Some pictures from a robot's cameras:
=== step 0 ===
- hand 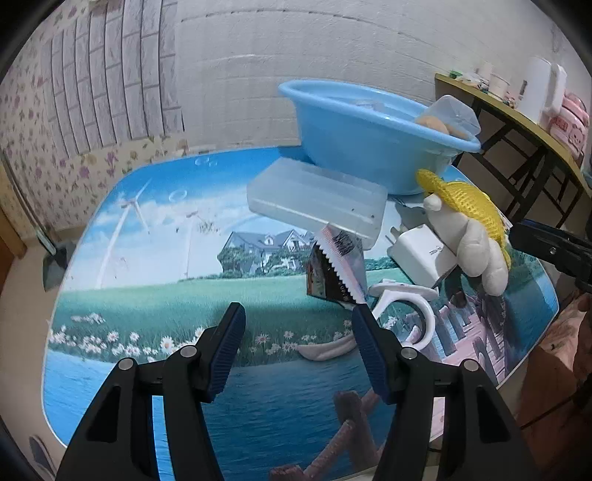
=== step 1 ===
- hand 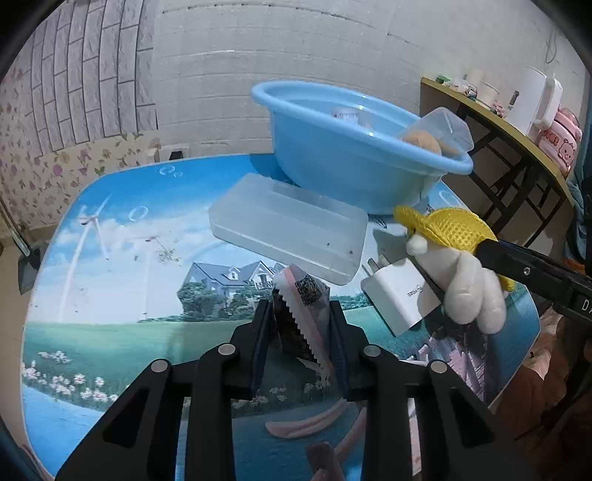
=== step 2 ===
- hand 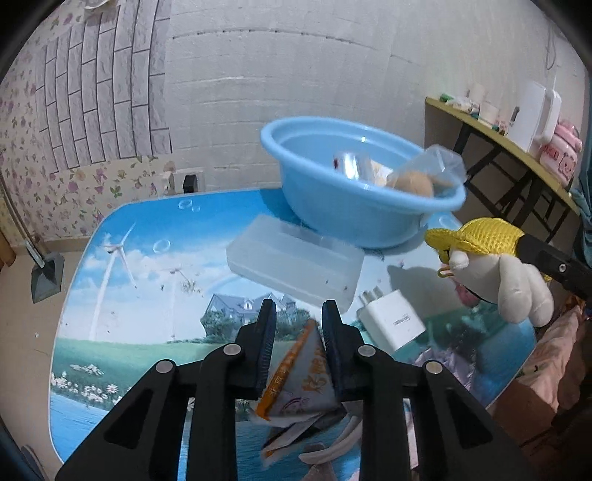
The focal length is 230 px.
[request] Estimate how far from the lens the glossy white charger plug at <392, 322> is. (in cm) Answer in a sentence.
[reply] The z-distance from the camera to the glossy white charger plug at <392, 322> is 15.8 centimetres.
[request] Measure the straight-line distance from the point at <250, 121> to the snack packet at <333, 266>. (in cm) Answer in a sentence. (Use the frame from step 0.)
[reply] Measured point to point, the point at <250, 121> and the snack packet at <333, 266> are 70.7 centimetres apart.
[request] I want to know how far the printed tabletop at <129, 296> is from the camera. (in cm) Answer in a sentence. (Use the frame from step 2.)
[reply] Looking through the camera, the printed tabletop at <129, 296> is about 16.8 centimetres away.
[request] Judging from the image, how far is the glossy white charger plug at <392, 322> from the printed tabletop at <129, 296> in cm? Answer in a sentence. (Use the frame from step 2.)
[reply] The distance of the glossy white charger plug at <392, 322> from the printed tabletop at <129, 296> is about 23.2 centimetres.
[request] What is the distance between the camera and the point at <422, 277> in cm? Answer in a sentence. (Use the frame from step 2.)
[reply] The camera is separated from the point at <422, 277> by 23.1 centimetres.
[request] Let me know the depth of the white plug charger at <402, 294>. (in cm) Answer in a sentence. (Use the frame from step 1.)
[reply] Measured from the camera, the white plug charger at <402, 294> is 13.4 centimetres away.
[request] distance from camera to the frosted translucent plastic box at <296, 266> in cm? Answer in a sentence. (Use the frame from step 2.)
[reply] The distance between the camera and the frosted translucent plastic box at <296, 266> comes out to 18.2 centimetres.
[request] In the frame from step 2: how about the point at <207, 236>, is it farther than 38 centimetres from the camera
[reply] no
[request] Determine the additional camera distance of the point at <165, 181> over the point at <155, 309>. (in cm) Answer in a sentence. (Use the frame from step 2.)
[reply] The depth of the point at <165, 181> exceeds that of the point at <155, 309> by 49.2 centimetres.
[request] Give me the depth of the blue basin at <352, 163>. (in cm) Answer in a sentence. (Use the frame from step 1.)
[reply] The distance from the camera to the blue basin at <352, 163> is 16.3 centimetres.
